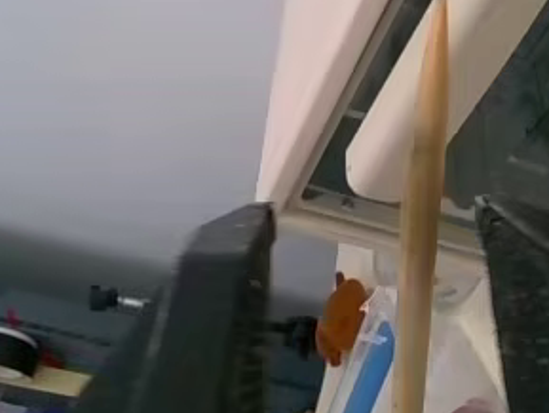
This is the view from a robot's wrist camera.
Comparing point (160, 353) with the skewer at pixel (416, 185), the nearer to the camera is point (160, 353).
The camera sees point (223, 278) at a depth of 3.0 inches.
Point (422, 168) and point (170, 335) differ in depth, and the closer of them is point (170, 335).
